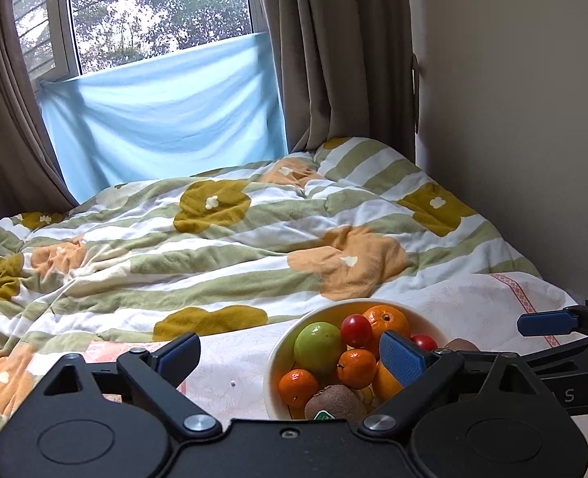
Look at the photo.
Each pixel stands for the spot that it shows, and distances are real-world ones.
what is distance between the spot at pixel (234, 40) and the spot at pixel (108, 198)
0.885 m

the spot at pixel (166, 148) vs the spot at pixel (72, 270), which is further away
The spot at pixel (166, 148)

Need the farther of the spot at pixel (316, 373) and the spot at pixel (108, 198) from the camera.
The spot at pixel (108, 198)

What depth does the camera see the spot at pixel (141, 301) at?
0.684 m

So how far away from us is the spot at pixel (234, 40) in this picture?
1.150 m

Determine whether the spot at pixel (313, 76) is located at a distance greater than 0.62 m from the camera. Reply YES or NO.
YES

